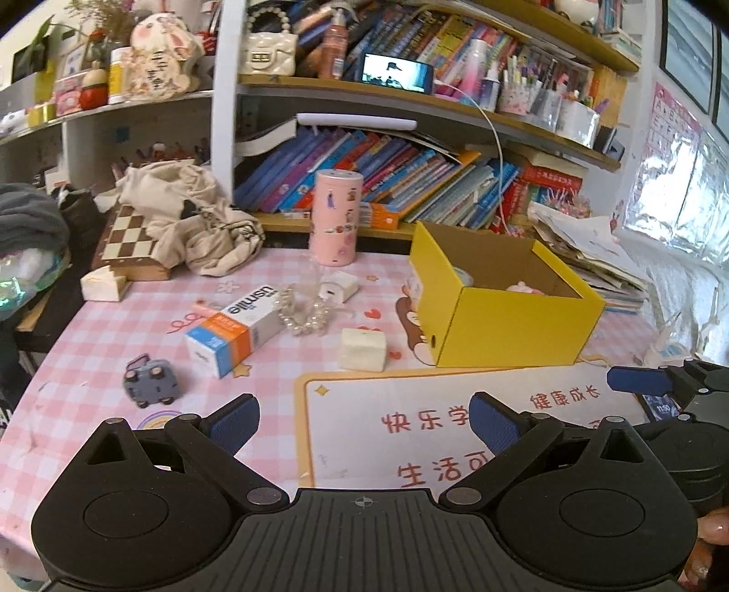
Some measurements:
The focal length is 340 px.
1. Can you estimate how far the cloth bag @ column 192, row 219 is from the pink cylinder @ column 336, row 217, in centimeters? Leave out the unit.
24.2
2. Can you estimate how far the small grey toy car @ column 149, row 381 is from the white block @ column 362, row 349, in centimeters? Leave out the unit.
23.4
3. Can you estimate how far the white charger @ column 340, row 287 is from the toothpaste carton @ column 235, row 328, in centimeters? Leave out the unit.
17.9
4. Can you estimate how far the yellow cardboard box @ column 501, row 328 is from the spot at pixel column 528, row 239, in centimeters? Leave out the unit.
26.1
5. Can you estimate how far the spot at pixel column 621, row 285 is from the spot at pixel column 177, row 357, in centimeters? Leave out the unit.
82.1
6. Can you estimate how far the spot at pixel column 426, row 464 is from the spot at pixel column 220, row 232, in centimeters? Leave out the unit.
47.0
